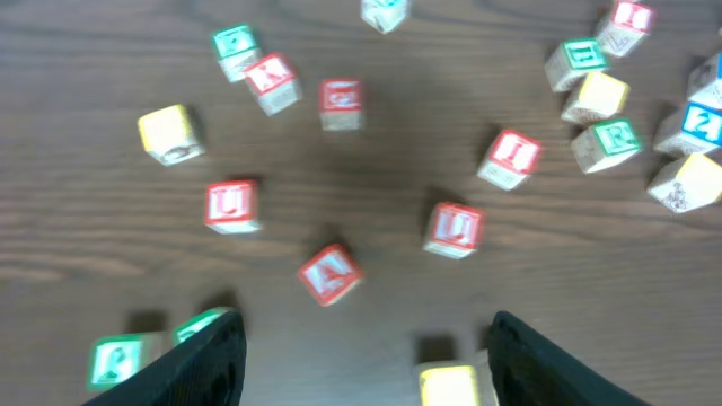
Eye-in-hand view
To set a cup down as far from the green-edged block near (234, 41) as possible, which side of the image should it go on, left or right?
right

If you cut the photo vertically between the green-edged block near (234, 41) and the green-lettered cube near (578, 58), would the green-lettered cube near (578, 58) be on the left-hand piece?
no

